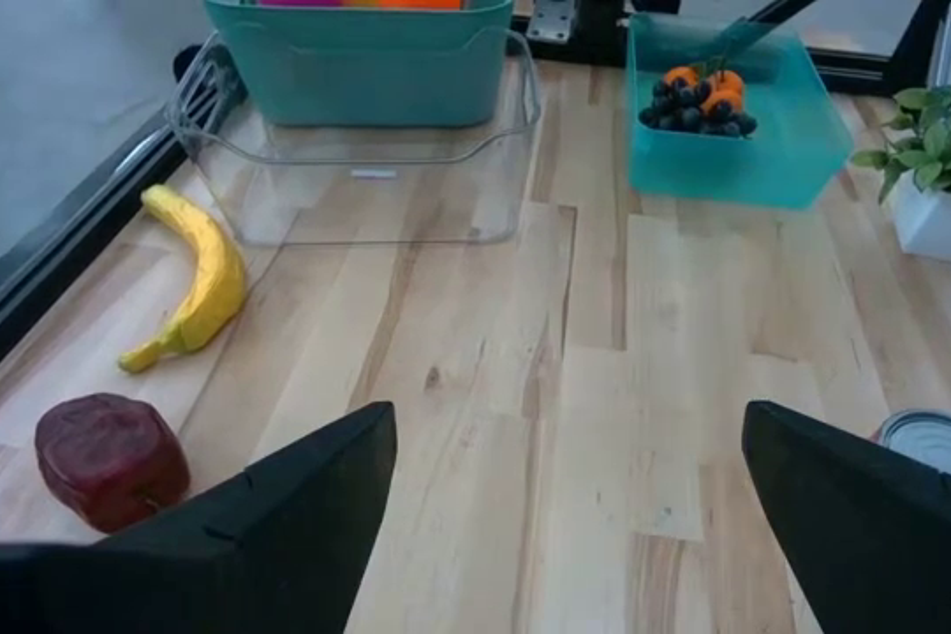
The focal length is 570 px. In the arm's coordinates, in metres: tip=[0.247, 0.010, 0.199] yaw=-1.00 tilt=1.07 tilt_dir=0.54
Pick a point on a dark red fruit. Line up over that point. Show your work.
Dark red fruit: at (111, 457)
Where the gripper would land: below the image
Offset right in the image ≈ -0.201 m
Offset up in the image ≈ 0.073 m
Image right, in the arm's axes = (cos(yaw), sin(yaw)) = (cos(-1.00), sin(-1.00)) = (0.540, -0.841)
Image up, in the arm's axes = (-sin(yaw), cos(yaw)) = (0.841, 0.540)
Move = offset right × image right + offset up × image up = -0.201 × (0.540, -0.841) + 0.073 × (0.841, 0.540) = (-0.047, 0.208) m
Target = tip + move = (0.247, 0.010) + (-0.047, 0.208) = (0.200, 0.218) m
Distance to move = √((-0.047)² + 0.208²) = 0.213 m
Already lined up (within 0.02 m)? 0.213 ≥ 0.02, so no
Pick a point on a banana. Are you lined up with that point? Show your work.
Banana: at (199, 282)
Where the gripper would land: below the image
Offset right in the image ≈ -0.217 m
Offset up in the image ≈ 0.212 m
Image right, in the arm's axes = (cos(yaw), sin(yaw)) = (cos(-1.00), sin(-1.00)) = (0.540, -0.841)
Image up, in the arm's axes = (-sin(yaw), cos(yaw)) = (0.841, 0.540)
Move = offset right × image right + offset up × image up = -0.217 × (0.540, -0.841) + 0.212 × (0.841, 0.540) = (0.061, 0.297) m
Target = tip + move = (0.247, 0.010) + (0.061, 0.297) = (0.308, 0.307) m
Distance to move = √(0.061² + 0.297²) = 0.303 m
Lined up (within 0.02 m)? 0.303 ≥ 0.02, so no
